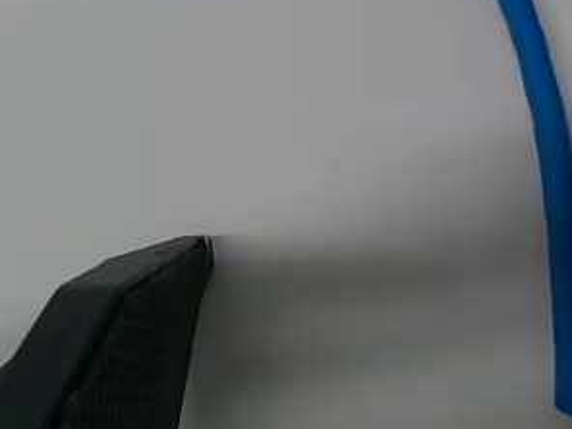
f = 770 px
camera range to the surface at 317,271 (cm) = 10
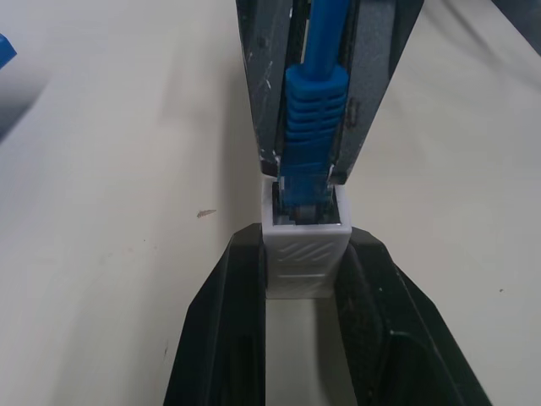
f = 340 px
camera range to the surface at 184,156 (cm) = 14
